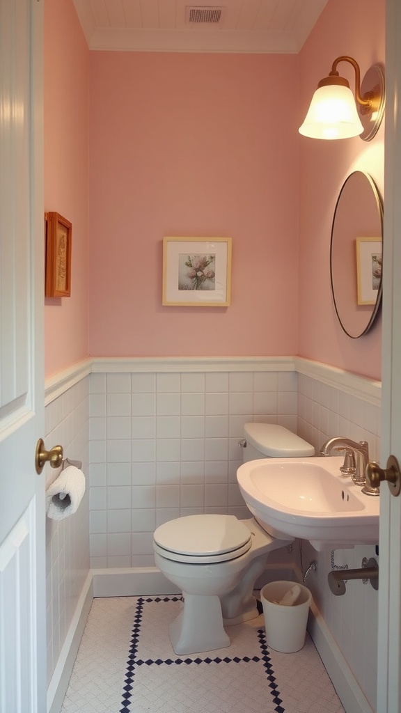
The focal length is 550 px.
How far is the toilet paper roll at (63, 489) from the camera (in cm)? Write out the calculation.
Edges: (78, 468), (52, 519)
Real span ≈ 17.8 cm
Apparent span = sqrt((78 - 52)^2 + (519 - 468)^2) = 57 px
Depth = focal length * real span / apparent span = 550 * 17.8 / 57 = 171.8 cm
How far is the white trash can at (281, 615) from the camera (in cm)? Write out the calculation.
Edges: (285, 581), (285, 653)
Real span ≈ 29.0 cm
Apparent span = 653 - 581 = 72 px
Depth = focal length * real span / apparent span = 550 * 29.0 / 72 = 221.5 cm
